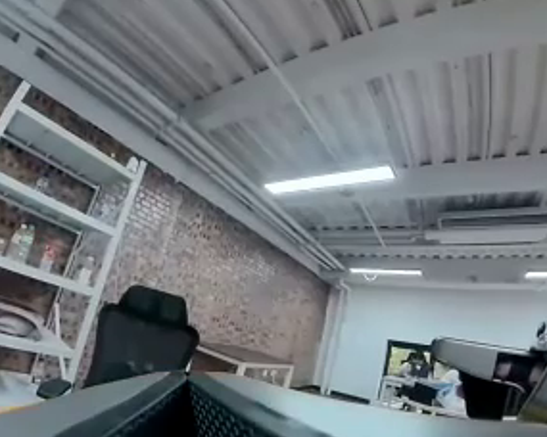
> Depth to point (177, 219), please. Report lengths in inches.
135.8 inches.
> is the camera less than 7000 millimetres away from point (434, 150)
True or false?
True.
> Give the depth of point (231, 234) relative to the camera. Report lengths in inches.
171.1 inches.
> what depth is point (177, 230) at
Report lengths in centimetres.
343.7 centimetres.
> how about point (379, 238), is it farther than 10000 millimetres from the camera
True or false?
False.
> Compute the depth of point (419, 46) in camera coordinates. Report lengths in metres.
1.690 metres.
